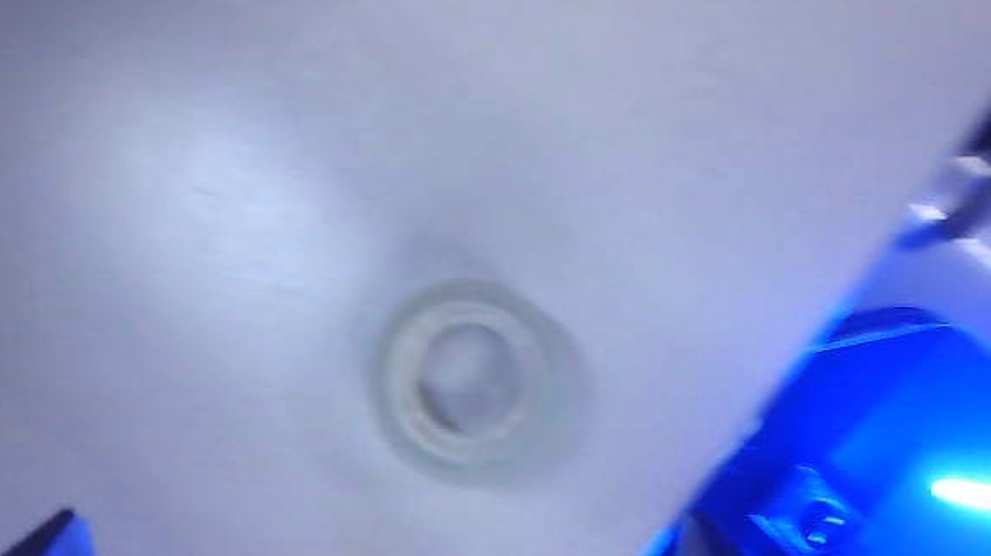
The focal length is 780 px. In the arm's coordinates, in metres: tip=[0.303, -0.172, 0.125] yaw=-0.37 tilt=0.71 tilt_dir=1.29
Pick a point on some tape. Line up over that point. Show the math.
Tape: at (468, 383)
Where the gripper would land: (446, 444)
Error right in the image ≈ 0.005 m
Error up in the image ≈ 0.015 m
Image right, in the arm's axes = (cos(yaw), sin(yaw)) = (cos(-0.37), sin(-0.37)) = (0.932, -0.362)
Image up, in the arm's axes = (-sin(yaw), cos(yaw)) = (0.362, 0.932)
Move = error right × image right + error up × image up = 0.005 × (0.932, -0.362) + 0.015 × (0.362, 0.932) = (0.010, 0.012) m
Goal = tip + move = (0.303, -0.172) + (0.010, 0.012) = (0.313, -0.160) m
Distance to move = √(0.010² + 0.012²) = 0.016 m
Lined up before moving (within 0.02 m)? 0.016 < 0.02, so yes
